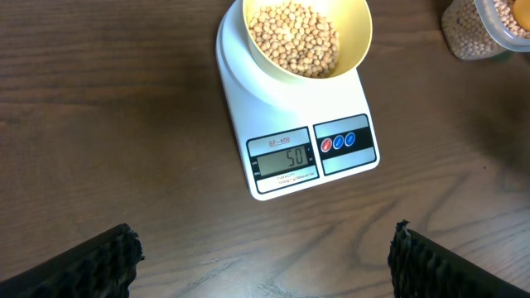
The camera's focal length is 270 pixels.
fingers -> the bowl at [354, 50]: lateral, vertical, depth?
Right by 83 mm, up by 44 mm, forward by 199 mm.

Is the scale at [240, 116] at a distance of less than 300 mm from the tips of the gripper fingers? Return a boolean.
True

